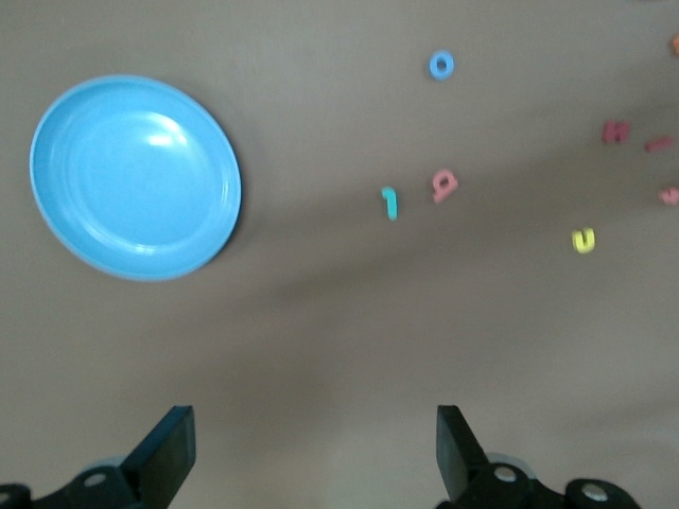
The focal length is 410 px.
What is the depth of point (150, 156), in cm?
41.4
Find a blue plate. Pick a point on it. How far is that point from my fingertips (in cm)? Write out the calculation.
Where the fingertips would meet: at (317, 414), depth ≈ 16.4 cm
Blue plate: at (135, 177), depth ≈ 41.8 cm
Ahead = object depth − fingertip depth = 41.8 − 16.4 = 25.4 cm
Right of the fingertips ≈ -20.2 cm
Down from the fingertips ≈ -14.6 cm
Distance = √(ahead² + right² + down²) = √(25.4² + (-20.2)² + (-14.6)²) = 35.6 cm
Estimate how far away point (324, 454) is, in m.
0.551
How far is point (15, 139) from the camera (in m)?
0.402
